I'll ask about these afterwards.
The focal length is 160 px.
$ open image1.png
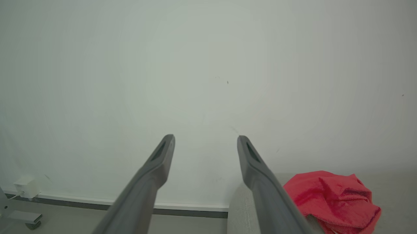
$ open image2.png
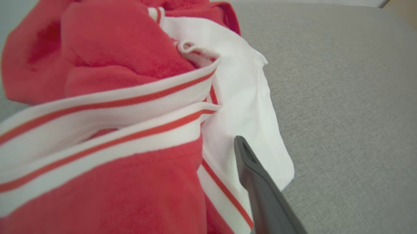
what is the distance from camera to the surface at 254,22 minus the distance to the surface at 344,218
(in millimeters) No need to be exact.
~88 mm
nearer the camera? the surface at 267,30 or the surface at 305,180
The surface at 305,180
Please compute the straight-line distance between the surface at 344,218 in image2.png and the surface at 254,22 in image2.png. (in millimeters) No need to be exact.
~224 mm
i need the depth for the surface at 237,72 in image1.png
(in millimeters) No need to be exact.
~491 mm
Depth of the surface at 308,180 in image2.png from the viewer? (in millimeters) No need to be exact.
~118 mm
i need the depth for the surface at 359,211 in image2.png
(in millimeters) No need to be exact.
~113 mm
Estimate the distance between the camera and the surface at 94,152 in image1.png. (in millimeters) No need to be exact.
~670 mm
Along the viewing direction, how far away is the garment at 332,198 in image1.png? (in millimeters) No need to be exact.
~273 mm
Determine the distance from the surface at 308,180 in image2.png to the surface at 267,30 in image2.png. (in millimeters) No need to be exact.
~179 mm
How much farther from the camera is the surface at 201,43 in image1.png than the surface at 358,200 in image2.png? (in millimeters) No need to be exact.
356 mm
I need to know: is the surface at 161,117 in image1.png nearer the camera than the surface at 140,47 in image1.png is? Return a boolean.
False
